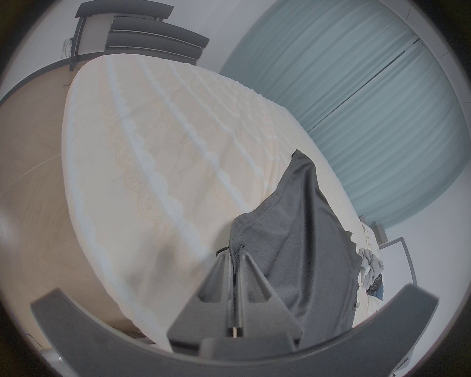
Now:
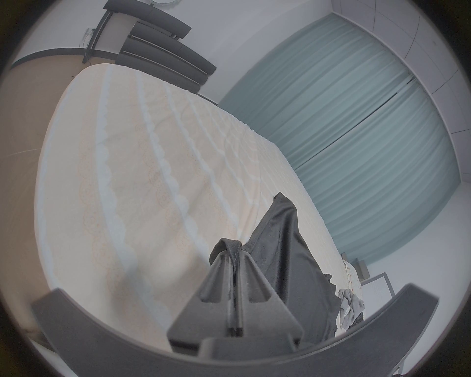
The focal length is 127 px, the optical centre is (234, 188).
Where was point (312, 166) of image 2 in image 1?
[324, 128]
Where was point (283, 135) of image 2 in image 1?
[291, 98]
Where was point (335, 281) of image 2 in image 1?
[355, 239]
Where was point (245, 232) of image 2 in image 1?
[272, 183]
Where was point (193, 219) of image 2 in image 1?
[225, 171]
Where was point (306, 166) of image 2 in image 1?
[316, 130]
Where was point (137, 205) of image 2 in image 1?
[173, 162]
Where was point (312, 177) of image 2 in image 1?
[324, 141]
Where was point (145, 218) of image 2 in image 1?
[183, 172]
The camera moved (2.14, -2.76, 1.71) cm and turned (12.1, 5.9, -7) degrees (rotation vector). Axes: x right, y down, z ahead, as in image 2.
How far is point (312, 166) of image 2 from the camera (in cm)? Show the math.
Same point in image 1: (324, 128)
Lens distortion: too large to triangulate
Depth: about 134.0 cm
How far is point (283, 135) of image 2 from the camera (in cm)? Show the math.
Same point in image 1: (291, 98)
Lens distortion: too large to triangulate
Depth: about 147.1 cm
